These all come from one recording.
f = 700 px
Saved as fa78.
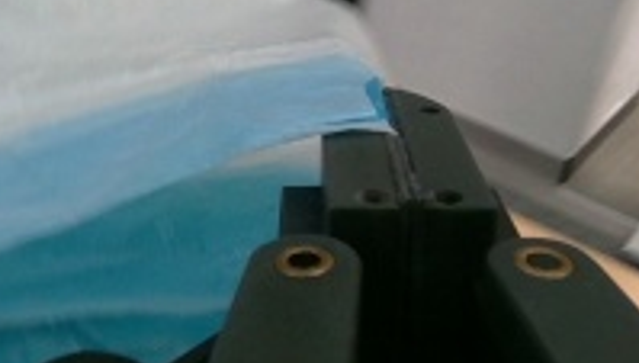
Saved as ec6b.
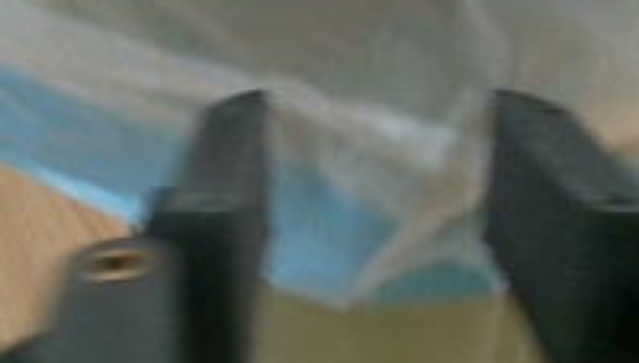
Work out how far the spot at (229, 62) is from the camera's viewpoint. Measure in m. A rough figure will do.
0.1 m
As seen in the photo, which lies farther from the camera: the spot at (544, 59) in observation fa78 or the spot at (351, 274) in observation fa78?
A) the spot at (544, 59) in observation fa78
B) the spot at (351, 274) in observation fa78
A
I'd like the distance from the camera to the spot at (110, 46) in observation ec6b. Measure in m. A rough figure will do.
0.1 m
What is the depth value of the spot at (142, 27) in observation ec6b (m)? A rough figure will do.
0.1 m
